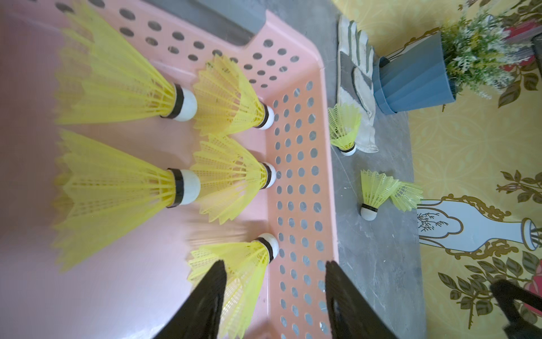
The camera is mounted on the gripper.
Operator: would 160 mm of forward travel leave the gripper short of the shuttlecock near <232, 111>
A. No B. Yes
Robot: A
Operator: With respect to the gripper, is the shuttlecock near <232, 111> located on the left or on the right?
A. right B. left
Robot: B
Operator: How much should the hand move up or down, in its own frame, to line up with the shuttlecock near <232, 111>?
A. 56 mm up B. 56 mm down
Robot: A
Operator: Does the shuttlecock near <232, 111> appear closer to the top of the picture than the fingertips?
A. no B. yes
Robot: B
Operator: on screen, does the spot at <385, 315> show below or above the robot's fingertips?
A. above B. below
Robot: B
